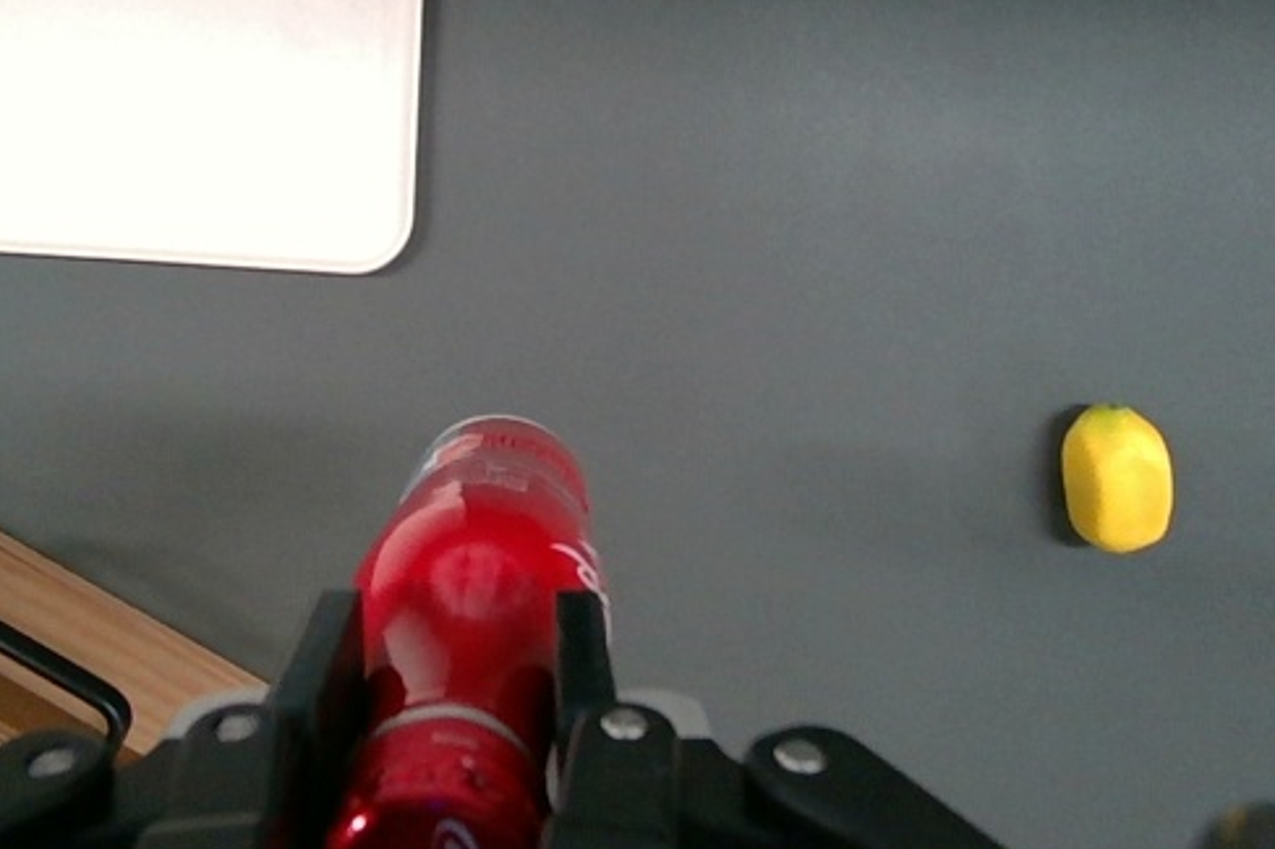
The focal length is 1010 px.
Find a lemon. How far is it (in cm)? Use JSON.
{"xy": [1116, 468], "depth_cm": 53.0}
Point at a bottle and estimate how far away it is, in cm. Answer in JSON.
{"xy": [432, 837], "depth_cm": 11.4}
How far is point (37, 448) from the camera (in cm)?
59.8
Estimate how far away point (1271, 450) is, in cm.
57.1
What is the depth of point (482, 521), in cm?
18.3
